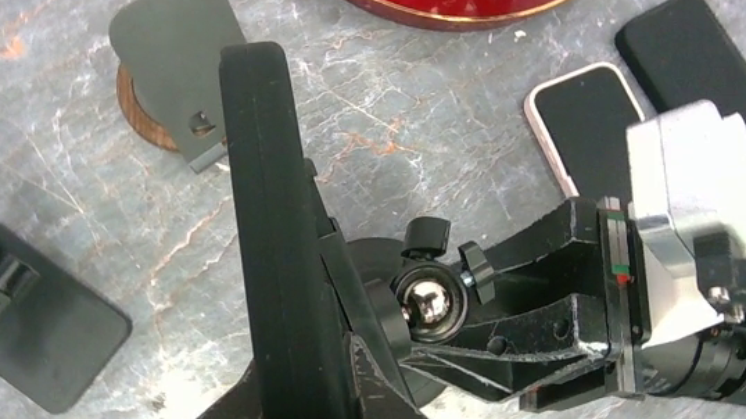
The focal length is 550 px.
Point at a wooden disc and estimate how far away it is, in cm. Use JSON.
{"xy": [139, 120], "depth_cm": 34.9}
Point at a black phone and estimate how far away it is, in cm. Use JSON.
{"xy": [580, 113], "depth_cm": 37.6}
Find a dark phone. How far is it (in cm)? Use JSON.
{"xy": [684, 60], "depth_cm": 38.9}
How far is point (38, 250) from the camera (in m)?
0.337
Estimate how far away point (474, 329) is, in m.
0.238
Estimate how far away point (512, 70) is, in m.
0.387
